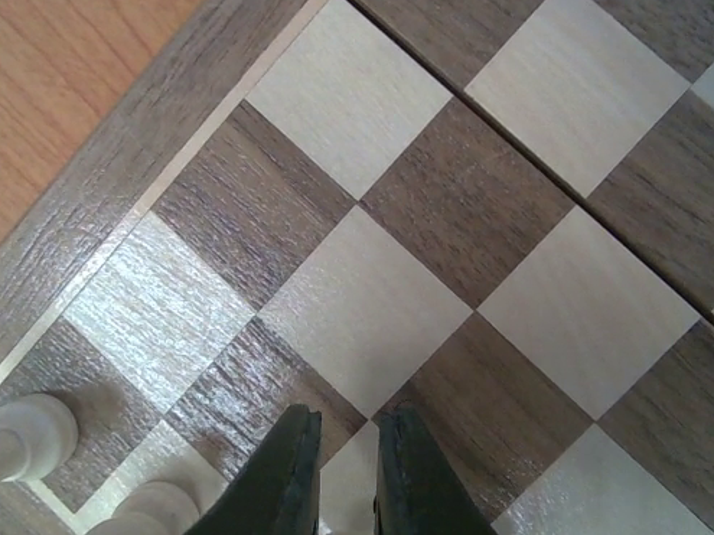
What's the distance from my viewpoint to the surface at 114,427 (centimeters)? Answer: 12 centimeters
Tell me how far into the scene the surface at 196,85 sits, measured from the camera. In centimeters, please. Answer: 11 centimeters
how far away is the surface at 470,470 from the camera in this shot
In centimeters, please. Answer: 11 centimeters
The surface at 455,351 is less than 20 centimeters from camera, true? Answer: yep
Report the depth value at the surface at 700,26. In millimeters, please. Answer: 102 millimeters
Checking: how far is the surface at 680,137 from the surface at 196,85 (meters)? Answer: 0.09 meters
